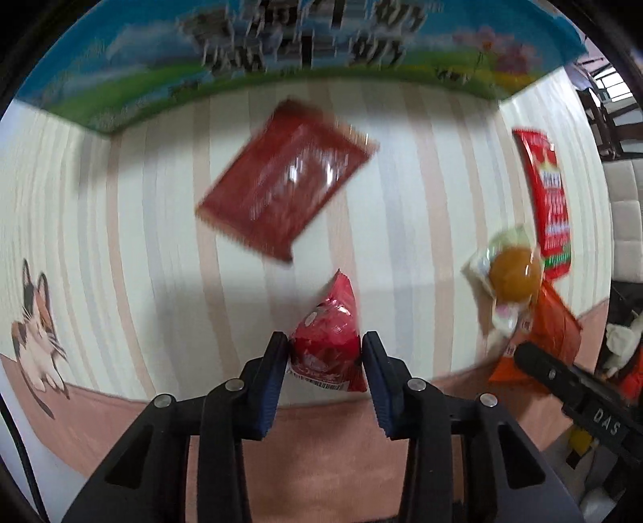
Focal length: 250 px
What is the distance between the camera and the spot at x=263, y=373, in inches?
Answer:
3 in
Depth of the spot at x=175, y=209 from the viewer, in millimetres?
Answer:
121 mm
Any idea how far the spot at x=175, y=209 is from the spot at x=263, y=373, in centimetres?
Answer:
11 cm
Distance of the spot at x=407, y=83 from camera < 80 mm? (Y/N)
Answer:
N
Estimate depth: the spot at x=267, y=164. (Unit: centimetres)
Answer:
12 cm
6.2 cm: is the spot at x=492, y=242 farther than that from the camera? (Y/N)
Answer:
Y
